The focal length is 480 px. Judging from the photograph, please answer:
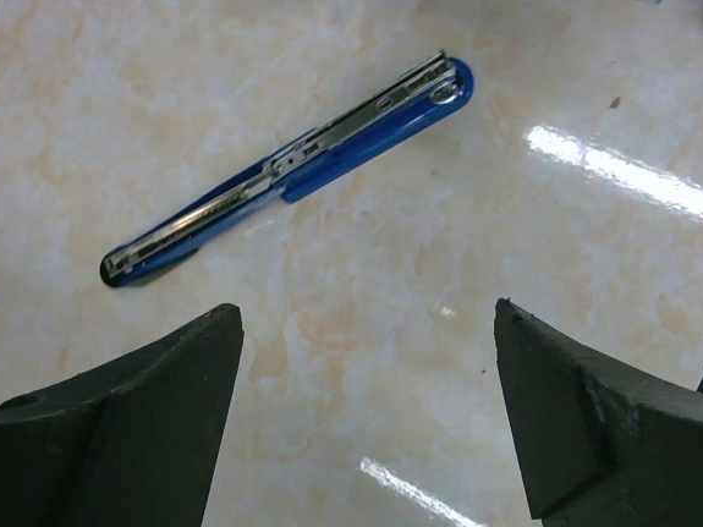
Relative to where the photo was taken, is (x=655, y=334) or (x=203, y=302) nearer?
(x=655, y=334)

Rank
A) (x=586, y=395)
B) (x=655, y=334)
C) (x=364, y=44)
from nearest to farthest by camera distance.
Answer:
(x=586, y=395)
(x=655, y=334)
(x=364, y=44)

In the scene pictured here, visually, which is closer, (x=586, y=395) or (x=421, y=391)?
(x=586, y=395)

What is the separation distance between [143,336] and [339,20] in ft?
0.894

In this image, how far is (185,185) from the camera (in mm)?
358

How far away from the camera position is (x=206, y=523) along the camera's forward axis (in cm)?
33.4

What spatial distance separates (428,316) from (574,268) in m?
0.095

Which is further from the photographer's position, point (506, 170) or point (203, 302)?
point (203, 302)

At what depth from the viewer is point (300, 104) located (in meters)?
0.343

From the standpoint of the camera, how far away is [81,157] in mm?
382

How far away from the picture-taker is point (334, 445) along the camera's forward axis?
0.319 meters

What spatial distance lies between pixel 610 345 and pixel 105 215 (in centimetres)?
36.9

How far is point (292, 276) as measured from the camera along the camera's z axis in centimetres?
33.4

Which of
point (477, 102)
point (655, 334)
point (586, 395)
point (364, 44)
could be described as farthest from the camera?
point (364, 44)

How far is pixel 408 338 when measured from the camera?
1.027 ft

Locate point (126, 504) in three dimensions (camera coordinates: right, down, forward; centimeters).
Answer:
(-3.8, 4.1, 8.3)

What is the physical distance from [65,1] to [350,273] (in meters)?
0.337

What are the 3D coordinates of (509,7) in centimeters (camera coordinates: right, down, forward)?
(10.6, -17.2, 31.4)

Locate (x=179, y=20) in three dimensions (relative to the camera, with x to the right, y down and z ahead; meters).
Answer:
(-0.135, -0.191, 0.371)

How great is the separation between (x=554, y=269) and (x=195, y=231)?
237mm

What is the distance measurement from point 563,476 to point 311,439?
250 millimetres

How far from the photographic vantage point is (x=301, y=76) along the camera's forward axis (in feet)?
1.129

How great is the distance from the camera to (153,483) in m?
0.092
